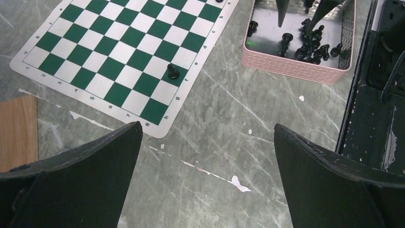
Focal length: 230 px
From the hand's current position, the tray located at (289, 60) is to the right.
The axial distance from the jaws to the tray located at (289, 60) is 19.8 centimeters.
